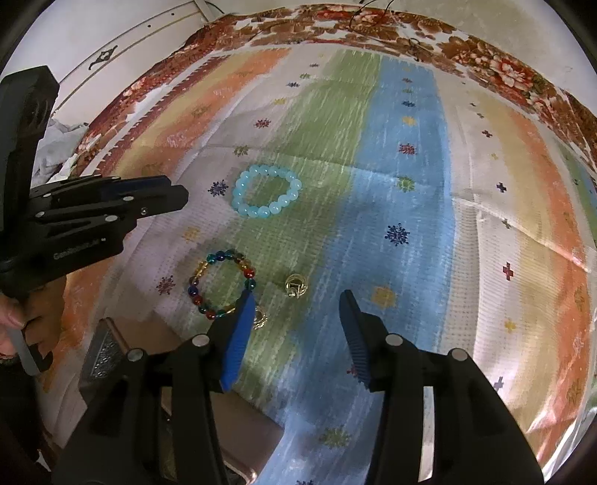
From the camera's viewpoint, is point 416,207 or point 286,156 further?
point 286,156

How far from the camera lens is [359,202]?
8.31 inches

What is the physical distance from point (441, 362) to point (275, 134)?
284 millimetres

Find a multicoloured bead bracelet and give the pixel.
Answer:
[222,285]

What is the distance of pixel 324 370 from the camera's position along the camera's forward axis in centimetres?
15.0

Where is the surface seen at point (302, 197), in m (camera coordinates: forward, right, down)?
(0.222, 0.004, -0.043)

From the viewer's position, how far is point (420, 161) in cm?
22.5

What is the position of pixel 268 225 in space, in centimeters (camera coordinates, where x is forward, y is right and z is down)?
(21.3, -2.8, -1.5)

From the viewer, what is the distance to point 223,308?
18.2 cm

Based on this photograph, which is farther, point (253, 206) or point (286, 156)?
point (286, 156)

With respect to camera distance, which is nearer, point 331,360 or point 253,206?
point 331,360

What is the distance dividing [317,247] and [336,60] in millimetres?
430

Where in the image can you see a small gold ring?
(296, 288)

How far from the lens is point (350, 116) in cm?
27.1

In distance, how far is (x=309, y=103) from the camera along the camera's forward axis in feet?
0.96

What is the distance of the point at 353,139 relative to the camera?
0.821 feet

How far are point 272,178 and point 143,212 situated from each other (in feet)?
0.47

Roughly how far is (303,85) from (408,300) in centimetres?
35.7

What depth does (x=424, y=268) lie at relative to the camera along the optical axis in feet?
0.58
